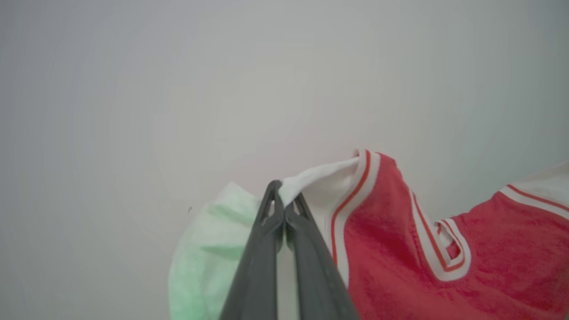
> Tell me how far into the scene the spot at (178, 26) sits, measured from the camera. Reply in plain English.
Depth: 0.238 meters.
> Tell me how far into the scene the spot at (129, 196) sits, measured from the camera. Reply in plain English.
Depth: 0.258 meters.
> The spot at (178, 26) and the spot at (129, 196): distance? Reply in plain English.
Best guess: 0.206 meters.
